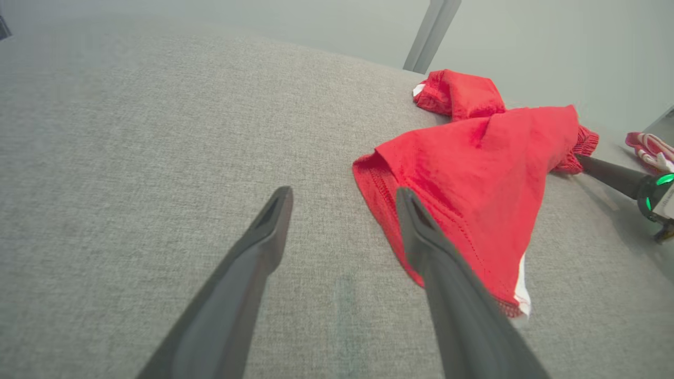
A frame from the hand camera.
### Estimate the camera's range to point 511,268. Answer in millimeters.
166 millimeters.

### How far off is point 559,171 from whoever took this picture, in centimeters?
26.3 centimeters.

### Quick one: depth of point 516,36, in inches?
25.8 inches.

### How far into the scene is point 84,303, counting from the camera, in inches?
4.2 inches.

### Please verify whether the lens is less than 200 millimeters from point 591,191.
No.

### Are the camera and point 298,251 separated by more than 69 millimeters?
Yes.

